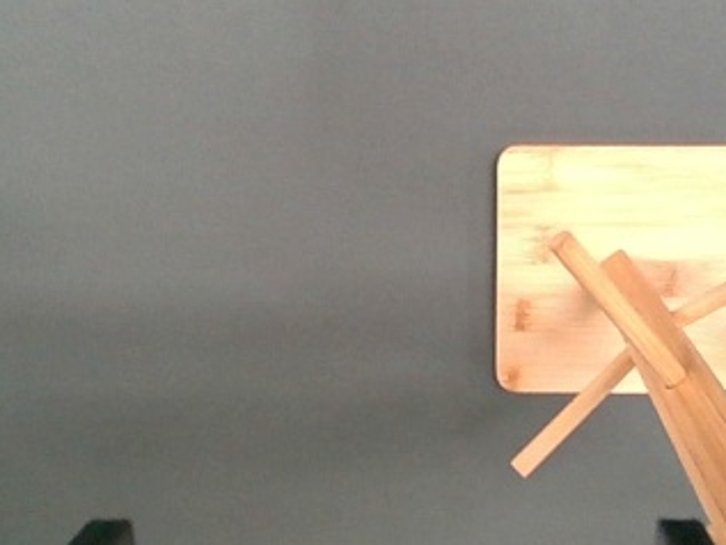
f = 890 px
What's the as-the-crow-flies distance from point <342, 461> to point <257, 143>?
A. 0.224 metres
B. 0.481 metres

A

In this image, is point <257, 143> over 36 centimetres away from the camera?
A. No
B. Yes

B

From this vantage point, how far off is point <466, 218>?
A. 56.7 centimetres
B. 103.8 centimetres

A

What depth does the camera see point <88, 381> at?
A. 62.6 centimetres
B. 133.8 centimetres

A

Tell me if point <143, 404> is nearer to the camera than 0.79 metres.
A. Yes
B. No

A

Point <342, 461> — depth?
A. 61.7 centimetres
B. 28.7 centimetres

A

